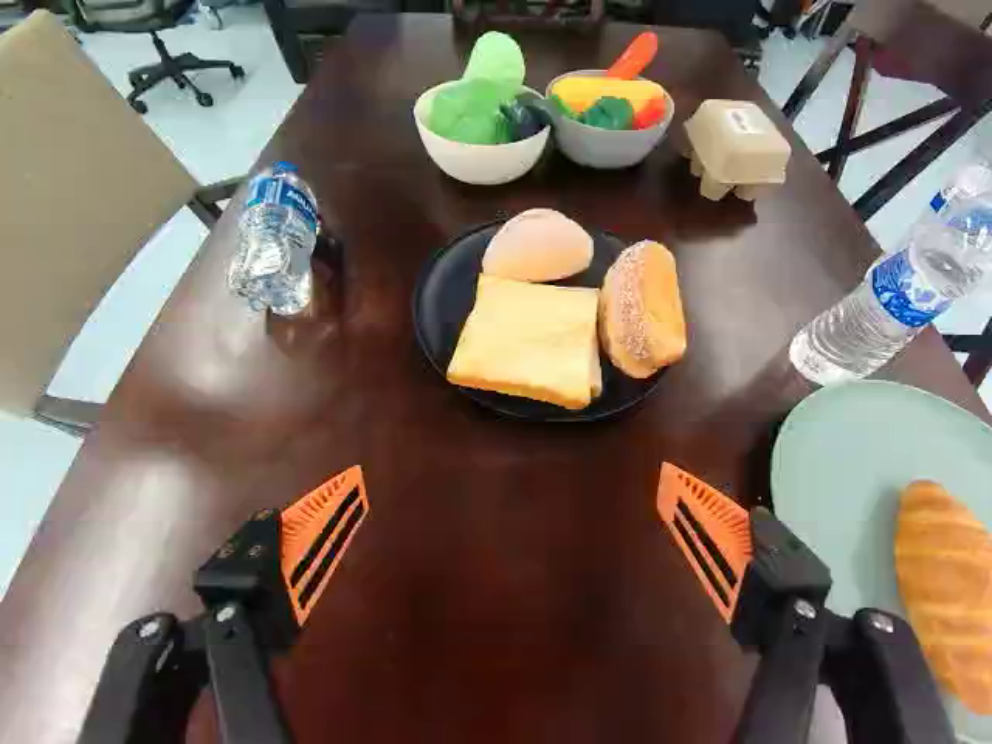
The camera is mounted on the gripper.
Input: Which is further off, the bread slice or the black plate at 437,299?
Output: The black plate.
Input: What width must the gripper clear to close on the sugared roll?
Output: Around 7 centimetres.
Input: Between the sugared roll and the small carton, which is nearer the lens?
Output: The sugared roll.
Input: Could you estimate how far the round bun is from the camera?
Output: Around 35 centimetres.
